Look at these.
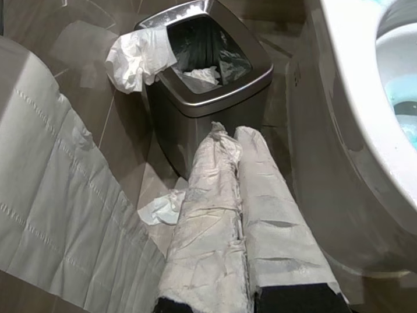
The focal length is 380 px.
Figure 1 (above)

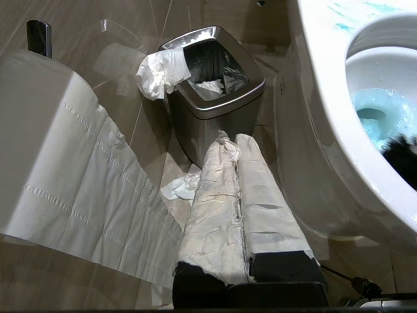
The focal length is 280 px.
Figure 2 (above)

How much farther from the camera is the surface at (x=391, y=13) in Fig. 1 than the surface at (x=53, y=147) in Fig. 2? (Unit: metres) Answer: 0.354 metres
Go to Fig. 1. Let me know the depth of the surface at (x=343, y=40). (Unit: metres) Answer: 0.468 metres
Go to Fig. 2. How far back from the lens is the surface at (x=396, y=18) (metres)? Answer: 0.486 metres
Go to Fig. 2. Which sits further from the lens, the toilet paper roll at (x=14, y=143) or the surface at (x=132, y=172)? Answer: The surface at (x=132, y=172)
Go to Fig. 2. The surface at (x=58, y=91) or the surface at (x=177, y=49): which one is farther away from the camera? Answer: The surface at (x=177, y=49)
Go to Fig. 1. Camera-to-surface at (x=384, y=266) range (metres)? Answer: 0.693 metres
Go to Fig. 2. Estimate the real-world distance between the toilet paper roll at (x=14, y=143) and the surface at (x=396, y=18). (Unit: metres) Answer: 0.585 metres
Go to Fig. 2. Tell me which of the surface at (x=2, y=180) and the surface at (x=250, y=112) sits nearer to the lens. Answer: The surface at (x=2, y=180)
